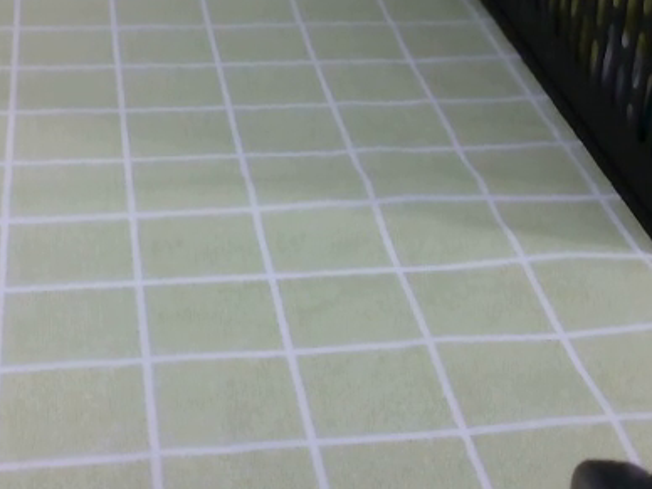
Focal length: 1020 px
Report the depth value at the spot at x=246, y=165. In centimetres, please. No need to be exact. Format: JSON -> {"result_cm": 43}
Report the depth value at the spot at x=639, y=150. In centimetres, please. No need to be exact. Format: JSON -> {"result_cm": 42}
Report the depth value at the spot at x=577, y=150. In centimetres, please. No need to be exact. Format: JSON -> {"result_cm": 46}
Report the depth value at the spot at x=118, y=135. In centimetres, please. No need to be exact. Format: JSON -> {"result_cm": 44}
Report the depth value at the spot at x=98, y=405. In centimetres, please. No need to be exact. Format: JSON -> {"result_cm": 31}
